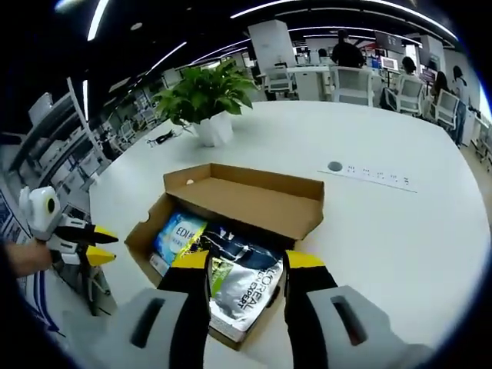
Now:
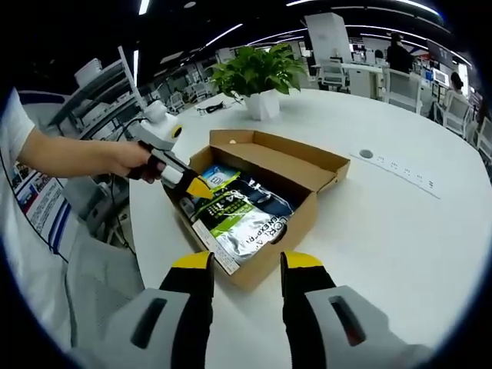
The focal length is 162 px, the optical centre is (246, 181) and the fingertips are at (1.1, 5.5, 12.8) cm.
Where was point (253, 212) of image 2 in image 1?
[234, 270]
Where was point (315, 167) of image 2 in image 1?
[287, 197]
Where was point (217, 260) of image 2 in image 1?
[215, 328]
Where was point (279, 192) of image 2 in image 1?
[257, 241]
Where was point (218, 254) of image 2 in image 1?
[214, 322]
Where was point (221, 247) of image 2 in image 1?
[214, 316]
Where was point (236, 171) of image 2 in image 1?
[202, 219]
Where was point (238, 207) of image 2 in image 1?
[217, 268]
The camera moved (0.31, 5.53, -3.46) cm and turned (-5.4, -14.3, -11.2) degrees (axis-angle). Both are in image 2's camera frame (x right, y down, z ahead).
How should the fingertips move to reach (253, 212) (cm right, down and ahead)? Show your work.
Match in image 1: (234, 270)
Lens distortion: too large to triangulate
Depth ~ 24.2 cm
Right of the camera = (x - centre x) * depth / focal length = (253 - 246) * 24.2 / 162 = 1.0 cm
Down from the camera = (y - centre y) * depth / focal length = (212 - 181) * 24.2 / 162 = 4.6 cm
From the fingertips = (right, down, depth) - fingertips = (1.0, 4.6, 24.2) - (1.1, 5.5, 12.8) = (-0.1, -0.9, 11.4) cm
If I closed now, would that point be between the fingertips? no
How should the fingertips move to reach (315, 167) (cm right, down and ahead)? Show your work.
Match in image 1: (287, 197)
Lens distortion: small
Corrected for the turn = (287, 197) rotated by (5.4, 14.3, 11.2) degrees = (330, 195)
Parallax in y = 195 - 167 = 28 px
Pixels from centre = 195 - 181 = 14 px
Depth = (focal length * move down - pixels from centre * move ahead) / parallax = (162 * 5.53 - 14 * (-3.46)) / 28 = (895.86 - (-48.44)) / 28 = 944.3 / 28 = 33.7 cm
Right of the camera ~ 15.3 cm
Down from the camera ~ -3.1 cm
From the fingertips = (right, down, depth) - fingertips = (15.3, -3.1, 33.7) - (1.1, 5.5, 12.8) = (14.2, -8.6, 20.9) cm
If I closed now, would that point be between the fingertips? no
